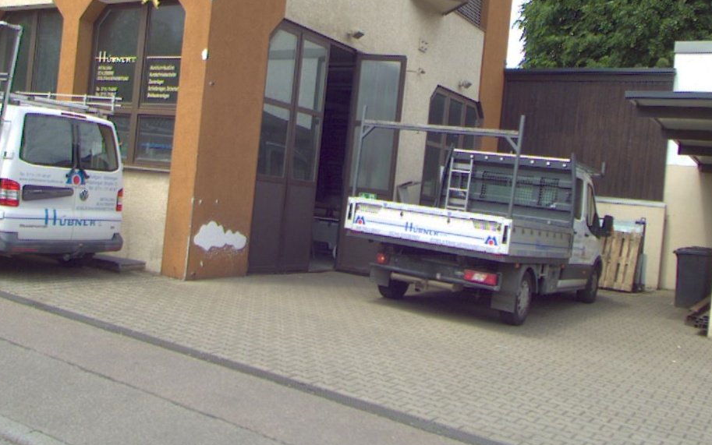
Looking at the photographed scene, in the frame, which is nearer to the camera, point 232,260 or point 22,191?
point 22,191

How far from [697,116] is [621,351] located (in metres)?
4.36

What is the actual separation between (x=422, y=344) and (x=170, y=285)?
328 cm

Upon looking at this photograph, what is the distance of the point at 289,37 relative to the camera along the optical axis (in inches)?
448

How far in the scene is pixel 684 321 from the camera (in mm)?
12703

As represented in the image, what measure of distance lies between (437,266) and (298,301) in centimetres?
178

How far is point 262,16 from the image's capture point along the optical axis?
35.0 ft

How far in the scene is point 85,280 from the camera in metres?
8.81

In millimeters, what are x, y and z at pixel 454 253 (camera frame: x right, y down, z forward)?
(1164, 360, 9344)

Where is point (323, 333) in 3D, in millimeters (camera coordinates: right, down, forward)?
(-344, 1069, 7777)

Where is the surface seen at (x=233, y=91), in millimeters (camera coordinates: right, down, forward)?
(-1660, -1699, 10251)

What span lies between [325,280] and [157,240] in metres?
2.88

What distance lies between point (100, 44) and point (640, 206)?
12.1 meters

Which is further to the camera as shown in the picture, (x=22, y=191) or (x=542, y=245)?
(x=542, y=245)

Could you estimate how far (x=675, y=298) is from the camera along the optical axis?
52.1 feet

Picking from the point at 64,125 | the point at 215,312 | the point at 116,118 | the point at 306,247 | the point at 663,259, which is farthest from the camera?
the point at 663,259

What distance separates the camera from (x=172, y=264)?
994 centimetres

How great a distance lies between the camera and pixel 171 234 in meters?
9.98

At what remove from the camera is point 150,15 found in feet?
35.0

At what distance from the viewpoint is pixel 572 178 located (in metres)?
11.5

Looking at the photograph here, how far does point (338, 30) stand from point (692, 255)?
7377 millimetres

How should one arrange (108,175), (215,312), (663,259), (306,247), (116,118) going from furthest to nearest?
(663,259) > (306,247) > (116,118) > (108,175) > (215,312)

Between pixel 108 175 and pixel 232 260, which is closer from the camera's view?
pixel 108 175
